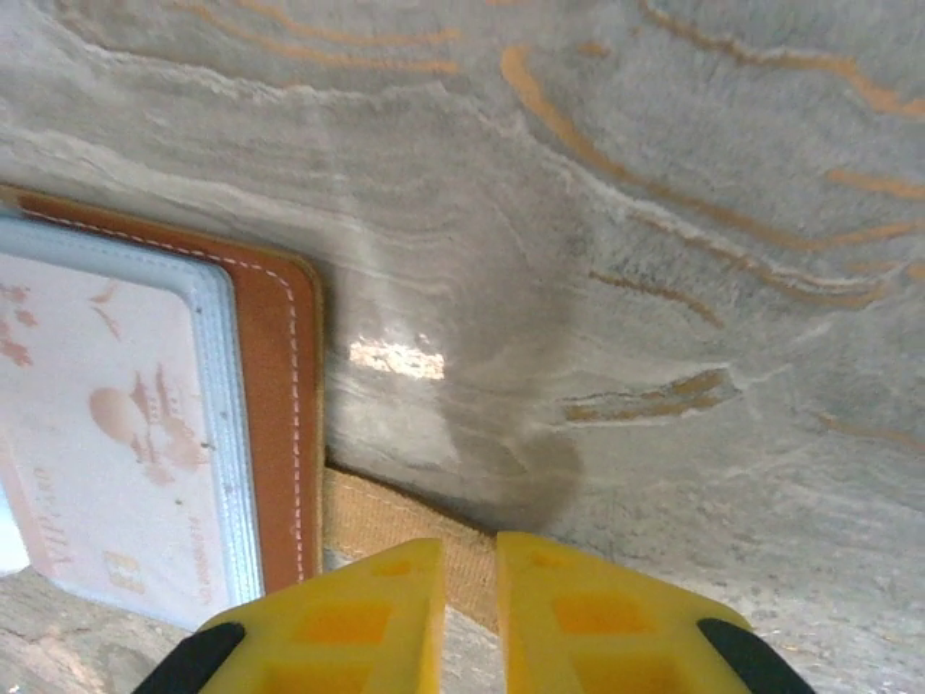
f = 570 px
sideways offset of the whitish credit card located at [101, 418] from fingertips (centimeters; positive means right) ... -6.8
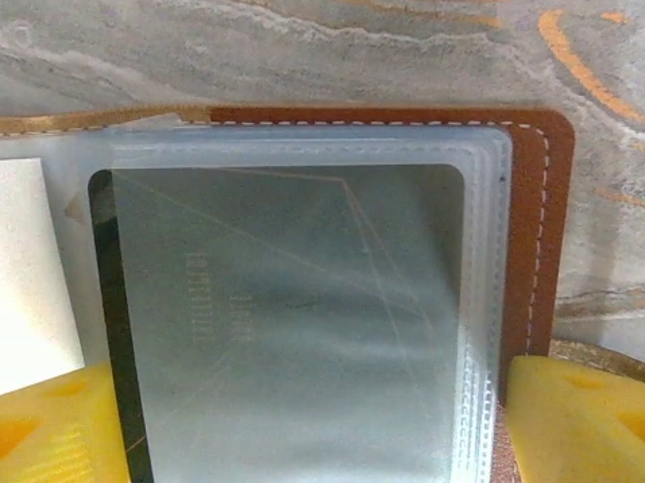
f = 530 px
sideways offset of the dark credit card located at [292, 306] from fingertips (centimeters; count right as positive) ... -0.6
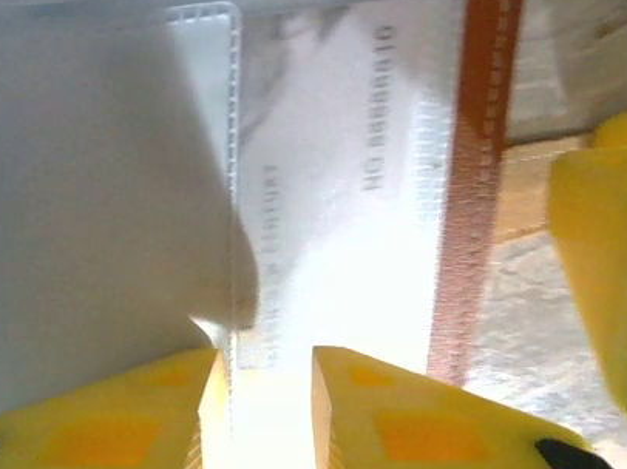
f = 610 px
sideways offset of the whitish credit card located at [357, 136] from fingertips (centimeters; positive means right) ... 1.4
